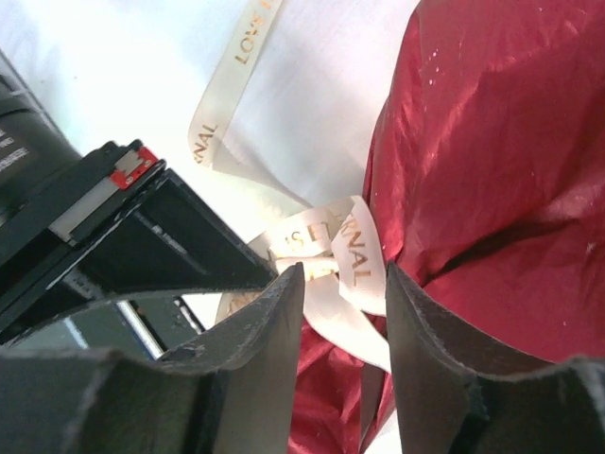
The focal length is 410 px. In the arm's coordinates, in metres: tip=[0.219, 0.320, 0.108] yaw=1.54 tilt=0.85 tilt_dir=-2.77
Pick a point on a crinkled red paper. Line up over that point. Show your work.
Crinkled red paper: pixel (555, 184)
Going straight down, the gripper lands at: (381, 254)
Error right in the picture ≈ 0.069 m
Error up in the picture ≈ 0.032 m
Picture right, in the arm's axes = (cos(yaw), sin(yaw)) = (cos(1.54), sin(1.54)) = (0.031, 1.000)
Picture up, in the arm's axes = (-sin(yaw), cos(yaw)) = (-1.000, 0.031)
Move = error right * picture right + error up * picture up = 0.069 * (0.031, 1.000) + 0.032 * (-1.000, 0.031) = (-0.030, 0.070) m
Goal = tip + move = (0.219, 0.320) + (-0.030, 0.070) = (0.189, 0.390) m
Distance to move = sqrt((-0.030)^2 + 0.070^2) = 0.076 m
Lined up to begin with (within 0.02 m)? 0.076 >= 0.02, so no
